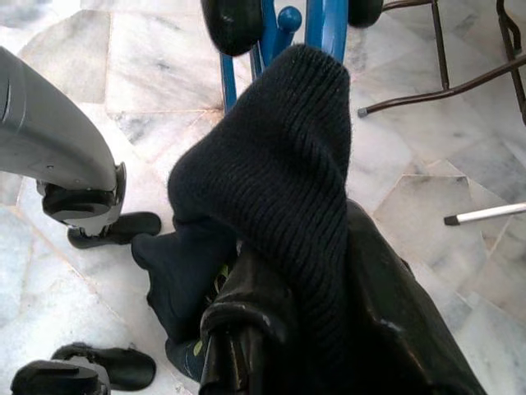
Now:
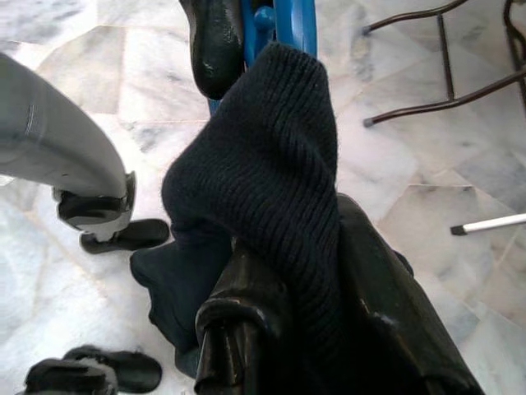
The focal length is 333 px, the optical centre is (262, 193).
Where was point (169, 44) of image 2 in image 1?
[158, 31]
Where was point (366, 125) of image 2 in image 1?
[360, 115]
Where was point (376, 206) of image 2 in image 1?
[369, 197]
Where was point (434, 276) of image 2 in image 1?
[427, 267]
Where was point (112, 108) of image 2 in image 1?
[98, 97]
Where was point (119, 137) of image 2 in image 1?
[107, 127]
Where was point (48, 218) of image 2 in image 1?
[34, 212]
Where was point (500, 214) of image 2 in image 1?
[491, 204]
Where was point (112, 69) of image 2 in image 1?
[98, 56]
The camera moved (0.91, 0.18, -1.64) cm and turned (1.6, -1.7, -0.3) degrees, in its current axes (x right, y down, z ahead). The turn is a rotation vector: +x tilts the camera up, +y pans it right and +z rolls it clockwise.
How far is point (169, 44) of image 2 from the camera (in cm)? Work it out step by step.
Match in image 1: (158, 31)
Lens distortion: small
Corrected for the turn = (158, 31) rotated by (-1.6, 1.7, 0.3) degrees = (171, 43)
Parallax in x = 171 - 169 = 2 px, too small to triangulate
Depth ≈ 102.4 cm
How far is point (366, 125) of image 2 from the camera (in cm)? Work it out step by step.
Match in image 1: (360, 115)
Lens distortion: small
Corrected for the turn = (360, 115) rotated by (-1.6, 1.7, 0.3) degrees = (371, 125)
Parallax in x = 371 - 366 = 5 px, too small to triangulate
Depth ≈ 99.3 cm
